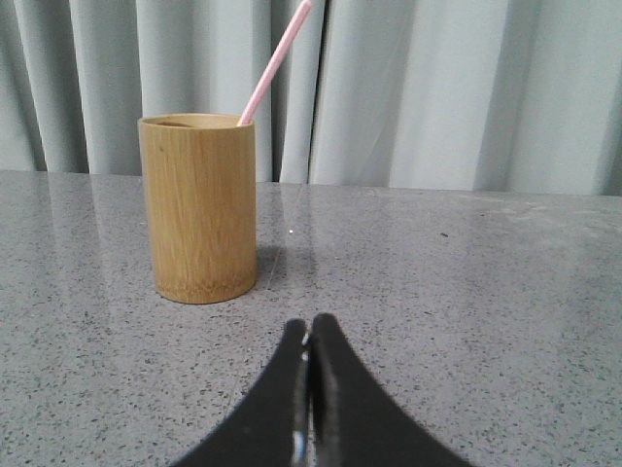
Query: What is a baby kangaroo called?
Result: A joey
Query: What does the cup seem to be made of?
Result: It seems to be made of bamboo or wood.
Query: Tell me which of the point at <289, 391> and the point at pixel <276, 63> sits nearer to the lens.
Result: The point at <289, 391> is nearer.
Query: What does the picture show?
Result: A tan cup with a pink stick leaning out of it stands on a speckled grey surface, with dark gripper tips at the bottom edge.
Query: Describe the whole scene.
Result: A tan, wood-like cup stands on the left side of a speckled grey surface, with a thin pink stick poking out of it. Pale, curtain-like folds hang behind. The dark tips of a gripper reach in from the bottom of the view.
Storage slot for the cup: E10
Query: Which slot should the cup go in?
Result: The cup should go in slot E10.
Query: Estimate the camera's range to the tall tan bamboo cup at pixel <199, 208>. Measure in centimetres. Roughly is fine.
Result: That's 32 cm.
Query: Looking at this photo, what's the depth of the point at <78, 431>? Measure in centimetres. Roughly is fine.
Result: 23 cm from the camera.
